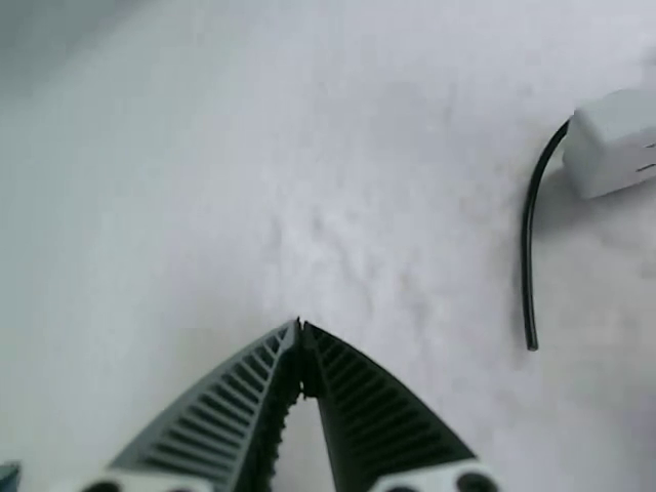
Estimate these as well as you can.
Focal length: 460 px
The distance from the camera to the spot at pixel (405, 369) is 150 mm.
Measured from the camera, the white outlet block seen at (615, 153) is 131 mm away.
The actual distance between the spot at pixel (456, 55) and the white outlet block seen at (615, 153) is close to 75 mm.
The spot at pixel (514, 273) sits 149 mm from the camera.
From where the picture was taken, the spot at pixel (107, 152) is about 233 mm away.
